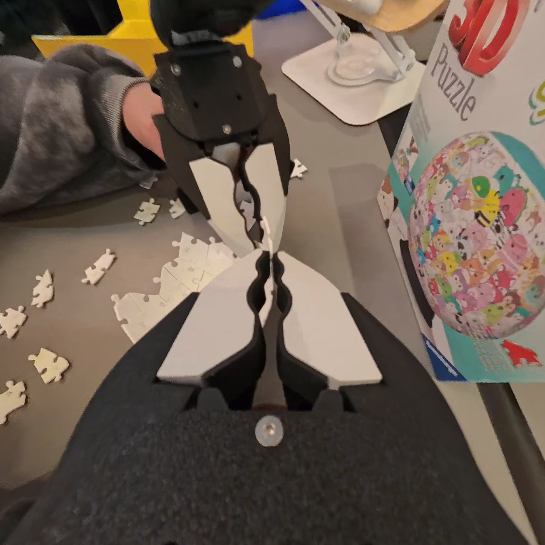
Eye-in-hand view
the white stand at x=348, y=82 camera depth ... 352 millimeters
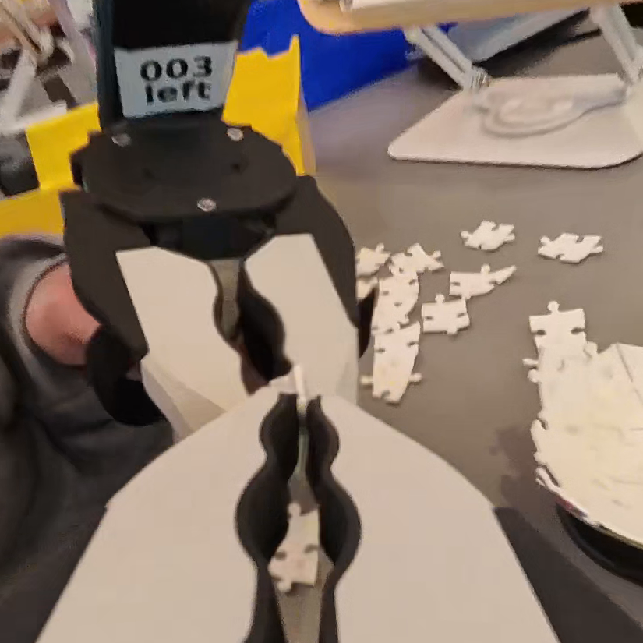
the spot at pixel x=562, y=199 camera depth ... 480 millimeters
